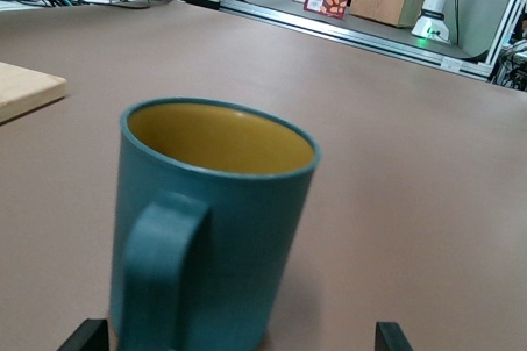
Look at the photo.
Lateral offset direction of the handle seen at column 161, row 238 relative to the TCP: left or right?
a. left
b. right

a. left

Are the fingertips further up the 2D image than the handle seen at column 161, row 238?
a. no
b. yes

a. no

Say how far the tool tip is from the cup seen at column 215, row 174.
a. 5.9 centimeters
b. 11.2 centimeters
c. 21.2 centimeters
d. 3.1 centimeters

a. 5.9 centimeters

